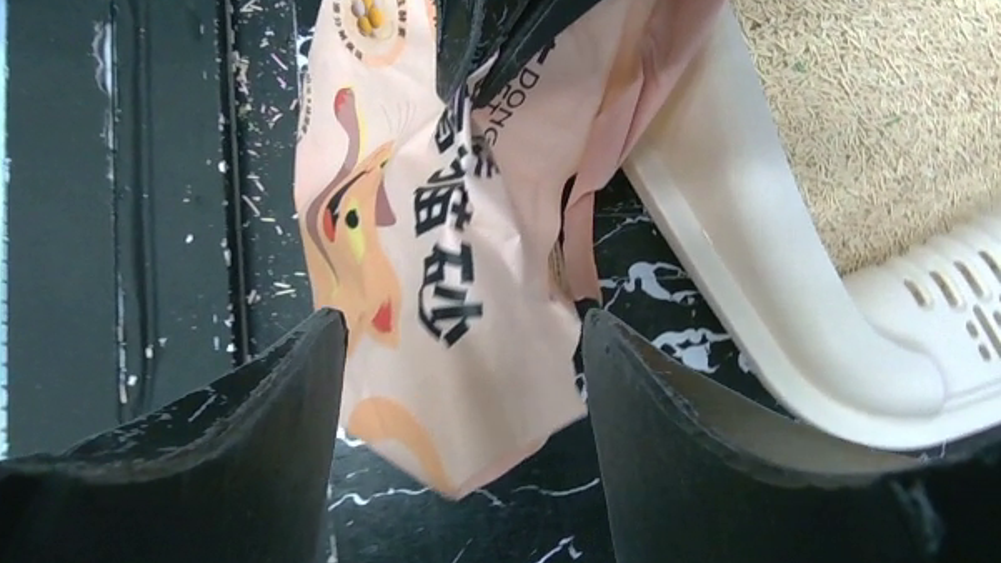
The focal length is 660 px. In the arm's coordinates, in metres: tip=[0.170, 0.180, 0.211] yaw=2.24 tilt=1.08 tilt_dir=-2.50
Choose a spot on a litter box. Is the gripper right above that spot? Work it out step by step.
Litter box: pixel (880, 353)
Going straight down, the gripper lands at: (464, 337)
Gap right in the image ≈ 0.161 m
Gap up in the image ≈ -0.003 m
Image right, in the arm's axes = (cos(yaw), sin(yaw)) = (cos(2.24), sin(2.24)) = (-0.620, 0.784)
Image up, in the arm's axes = (-sin(yaw), cos(yaw)) = (-0.784, -0.620)
Move = gap right × image right + gap up × image up = 0.161 × (-0.620, 0.784) + (-0.003) × (-0.784, -0.620) = (-0.097, 0.128) m
New position = tip + move = (0.170, 0.180) + (-0.097, 0.128) = (0.073, 0.308) m
Distance to move = √((-0.097)² + 0.128²) = 0.161 m
Lined up (within 0.02 m)? 0.161 ≥ 0.02, so no
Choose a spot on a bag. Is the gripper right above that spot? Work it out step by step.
Bag: pixel (452, 255)
Going straight down, the gripper lands at: (464, 337)
Gap right in the image ≈ -0.003 m
Gap up in the image ≈ 0.022 m
Image right, in the arm's axes = (cos(yaw), sin(yaw)) = (cos(2.24), sin(2.24)) = (-0.620, 0.784)
Image up, in the arm's axes = (-sin(yaw), cos(yaw)) = (-0.784, -0.620)
Move = gap right × image right + gap up × image up = -0.003 × (-0.620, 0.784) + 0.022 × (-0.784, -0.620) = (-0.015, -0.016) m
New position = tip + move = (0.170, 0.180) + (-0.015, -0.016) = (0.155, 0.164) m
Distance to move = √((-0.015)² + (-0.016)²) = 0.022 m
Lined up (within 0.02 m)? 0.022 ≥ 0.02, so no
